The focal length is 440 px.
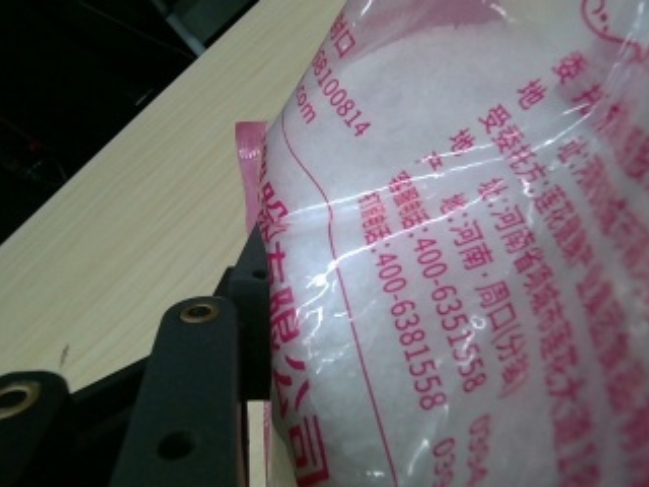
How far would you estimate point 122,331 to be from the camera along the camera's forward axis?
263mm

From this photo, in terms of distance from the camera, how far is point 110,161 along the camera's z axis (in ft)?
1.331

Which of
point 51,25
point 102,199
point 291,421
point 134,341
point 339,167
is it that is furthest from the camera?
point 51,25

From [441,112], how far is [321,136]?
0.096ft

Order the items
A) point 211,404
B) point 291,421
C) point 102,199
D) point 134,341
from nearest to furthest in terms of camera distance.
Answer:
point 211,404 < point 291,421 < point 134,341 < point 102,199

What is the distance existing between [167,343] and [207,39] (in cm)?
167.9

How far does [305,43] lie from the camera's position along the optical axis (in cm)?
33.2

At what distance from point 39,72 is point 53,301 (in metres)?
1.304

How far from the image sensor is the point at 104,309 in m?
0.285

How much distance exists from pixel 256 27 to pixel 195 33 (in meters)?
1.279

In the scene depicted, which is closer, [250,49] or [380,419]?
[380,419]

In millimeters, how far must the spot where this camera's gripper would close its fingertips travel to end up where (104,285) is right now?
249

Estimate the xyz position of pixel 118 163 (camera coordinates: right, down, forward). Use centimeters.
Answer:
(-18.0, -7.0, 39.5)

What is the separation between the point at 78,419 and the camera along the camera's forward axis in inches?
2.43

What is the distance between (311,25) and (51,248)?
0.278 m

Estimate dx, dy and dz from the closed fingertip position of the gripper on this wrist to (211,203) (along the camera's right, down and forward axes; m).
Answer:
(-0.086, -0.033, 0.171)

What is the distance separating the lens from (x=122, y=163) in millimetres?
390

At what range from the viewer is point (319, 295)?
0.279 feet

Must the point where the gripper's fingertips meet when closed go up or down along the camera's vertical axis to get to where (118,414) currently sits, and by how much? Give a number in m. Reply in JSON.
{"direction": "down", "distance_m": 0.018}

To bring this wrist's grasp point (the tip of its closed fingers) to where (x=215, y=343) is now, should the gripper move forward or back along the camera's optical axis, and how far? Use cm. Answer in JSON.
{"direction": "back", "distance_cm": 4.5}

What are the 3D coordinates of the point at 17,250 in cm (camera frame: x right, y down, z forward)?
(-27.8, 0.6, 41.0)

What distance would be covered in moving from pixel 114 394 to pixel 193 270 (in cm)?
19.5

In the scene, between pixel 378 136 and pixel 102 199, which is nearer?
pixel 378 136

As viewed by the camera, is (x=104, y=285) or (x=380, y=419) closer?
(x=380, y=419)

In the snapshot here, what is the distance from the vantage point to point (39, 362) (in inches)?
11.52

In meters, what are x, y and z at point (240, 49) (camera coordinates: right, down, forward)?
(-0.073, -0.170, 0.389)

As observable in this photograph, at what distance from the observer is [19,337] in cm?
32.4
